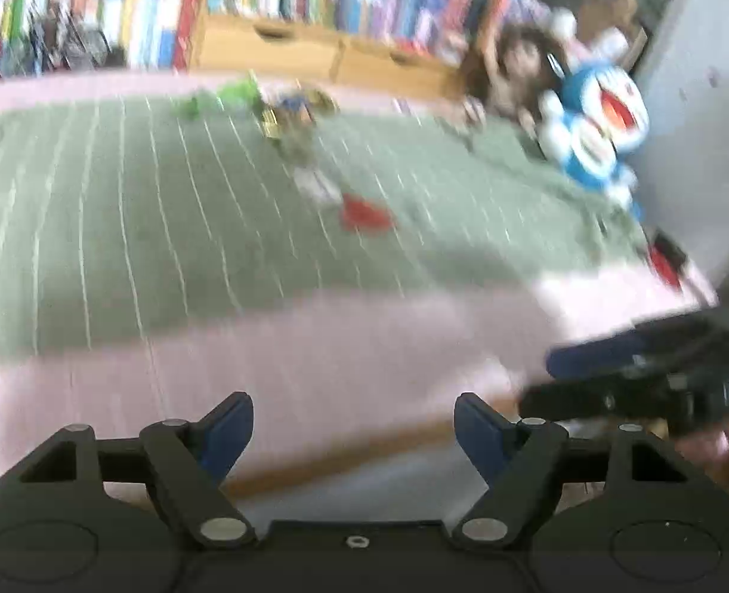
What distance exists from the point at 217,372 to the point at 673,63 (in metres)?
0.856

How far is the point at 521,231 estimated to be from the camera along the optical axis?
46.3 cm

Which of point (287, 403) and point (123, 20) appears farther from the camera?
point (123, 20)

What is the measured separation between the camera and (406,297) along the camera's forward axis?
1.016 feet

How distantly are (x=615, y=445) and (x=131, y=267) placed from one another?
26.1 centimetres

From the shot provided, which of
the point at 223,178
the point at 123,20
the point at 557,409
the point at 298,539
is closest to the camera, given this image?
the point at 298,539

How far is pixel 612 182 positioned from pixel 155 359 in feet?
2.305

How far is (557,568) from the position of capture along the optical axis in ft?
0.158

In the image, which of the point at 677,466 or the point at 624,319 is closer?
the point at 677,466

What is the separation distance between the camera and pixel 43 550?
0.145 ft

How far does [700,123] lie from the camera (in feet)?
1.834

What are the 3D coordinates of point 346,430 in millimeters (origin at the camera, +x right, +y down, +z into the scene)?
(-9, 68, 219)

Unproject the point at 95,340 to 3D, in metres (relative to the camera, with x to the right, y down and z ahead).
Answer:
(-0.139, 0.023, 0.200)

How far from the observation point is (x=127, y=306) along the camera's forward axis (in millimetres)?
225

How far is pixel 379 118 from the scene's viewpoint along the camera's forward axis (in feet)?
1.977

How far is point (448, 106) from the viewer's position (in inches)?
28.35

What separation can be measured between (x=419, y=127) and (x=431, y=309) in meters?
0.410

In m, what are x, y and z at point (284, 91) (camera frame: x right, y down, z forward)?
(-0.114, -0.296, 0.591)

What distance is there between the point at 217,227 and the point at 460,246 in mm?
207

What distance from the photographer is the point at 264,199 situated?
35.1 cm

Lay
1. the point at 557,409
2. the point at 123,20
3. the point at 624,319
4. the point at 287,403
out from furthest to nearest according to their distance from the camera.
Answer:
the point at 123,20, the point at 624,319, the point at 287,403, the point at 557,409

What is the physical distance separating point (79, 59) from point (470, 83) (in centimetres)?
68.1

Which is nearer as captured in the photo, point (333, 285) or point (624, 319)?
point (333, 285)
